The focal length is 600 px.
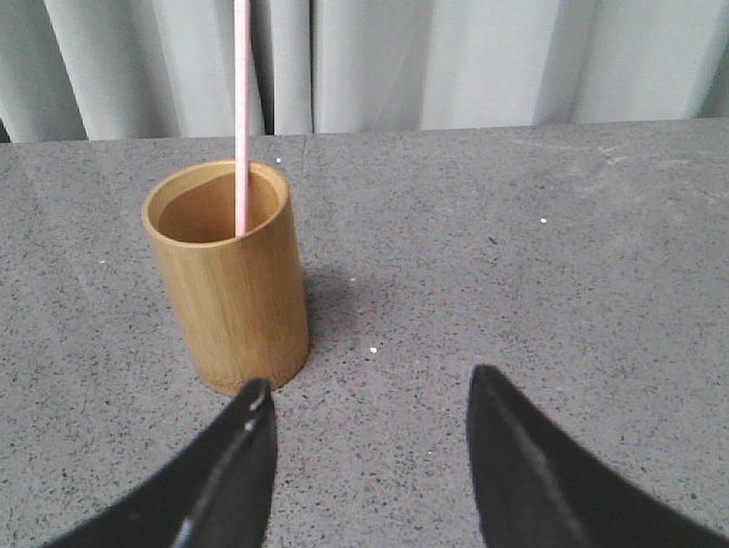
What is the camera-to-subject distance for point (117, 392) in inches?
15.52

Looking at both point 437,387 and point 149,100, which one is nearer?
point 437,387

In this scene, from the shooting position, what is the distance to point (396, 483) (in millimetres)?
344

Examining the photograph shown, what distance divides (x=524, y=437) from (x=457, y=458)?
0.282m

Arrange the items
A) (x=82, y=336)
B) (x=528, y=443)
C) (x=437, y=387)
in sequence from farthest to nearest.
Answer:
(x=82, y=336) → (x=437, y=387) → (x=528, y=443)

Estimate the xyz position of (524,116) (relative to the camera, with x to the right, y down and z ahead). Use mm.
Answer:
(172, -168, 639)

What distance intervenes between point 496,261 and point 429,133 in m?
0.210

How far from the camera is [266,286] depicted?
33.1 centimetres

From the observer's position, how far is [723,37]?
591mm

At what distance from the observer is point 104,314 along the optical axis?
44.8 cm

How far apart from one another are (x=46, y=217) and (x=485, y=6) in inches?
17.90

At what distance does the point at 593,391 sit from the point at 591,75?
409mm

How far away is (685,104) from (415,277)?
15.41 inches

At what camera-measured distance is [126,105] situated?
630 millimetres

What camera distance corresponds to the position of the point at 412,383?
0.394 m

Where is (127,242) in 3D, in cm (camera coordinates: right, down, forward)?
(-20.0, -2.7, 51.0)

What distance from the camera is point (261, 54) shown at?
607 millimetres

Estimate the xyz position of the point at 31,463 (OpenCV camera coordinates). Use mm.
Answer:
(-195, 110, 359)

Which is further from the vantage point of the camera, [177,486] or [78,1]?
[78,1]

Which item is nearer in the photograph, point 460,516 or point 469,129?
point 460,516

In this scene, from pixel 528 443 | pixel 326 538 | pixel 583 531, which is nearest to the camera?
pixel 583 531

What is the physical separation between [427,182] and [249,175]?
0.246 metres

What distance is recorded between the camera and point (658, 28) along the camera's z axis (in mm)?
599
